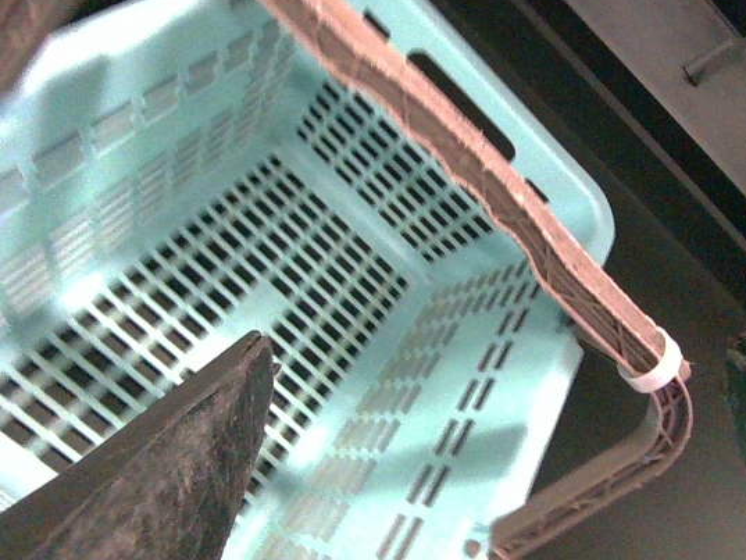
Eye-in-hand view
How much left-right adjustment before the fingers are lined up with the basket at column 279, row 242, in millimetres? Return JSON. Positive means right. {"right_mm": -145}
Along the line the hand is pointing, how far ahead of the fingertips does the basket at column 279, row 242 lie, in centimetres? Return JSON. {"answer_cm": 31.7}
